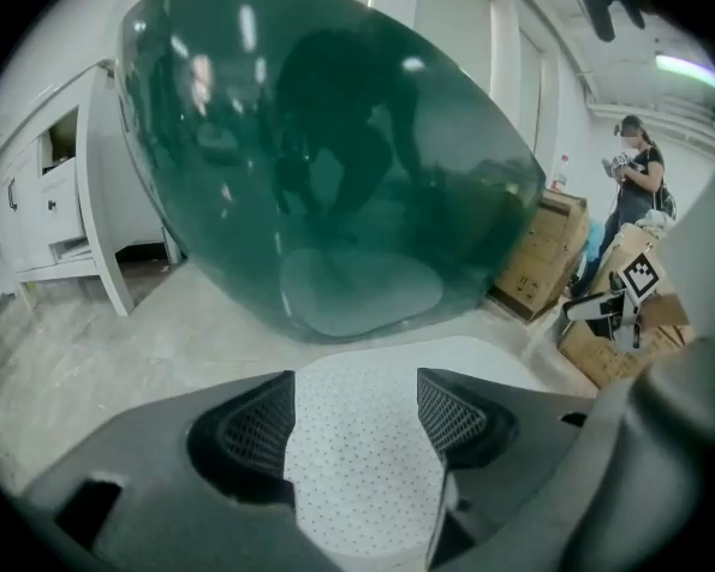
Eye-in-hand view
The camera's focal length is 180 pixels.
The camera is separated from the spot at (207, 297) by 0.505 meters.
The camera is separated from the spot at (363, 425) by 0.272 meters.
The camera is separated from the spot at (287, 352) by 0.393 meters.
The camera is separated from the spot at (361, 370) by 0.377 meters.
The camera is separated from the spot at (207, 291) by 0.531 meters.
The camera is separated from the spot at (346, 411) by 0.293 meters.
